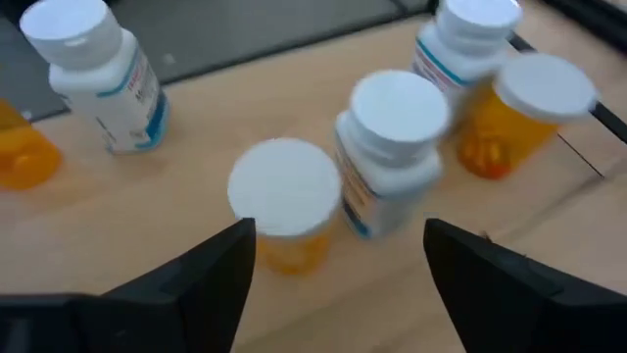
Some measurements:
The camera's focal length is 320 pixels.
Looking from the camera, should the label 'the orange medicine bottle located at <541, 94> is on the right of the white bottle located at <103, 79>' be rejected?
no
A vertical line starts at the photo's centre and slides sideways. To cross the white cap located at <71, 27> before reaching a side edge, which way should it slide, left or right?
left
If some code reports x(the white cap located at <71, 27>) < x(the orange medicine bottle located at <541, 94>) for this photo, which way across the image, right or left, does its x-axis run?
right
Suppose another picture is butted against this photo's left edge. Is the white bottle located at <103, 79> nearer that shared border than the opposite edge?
yes
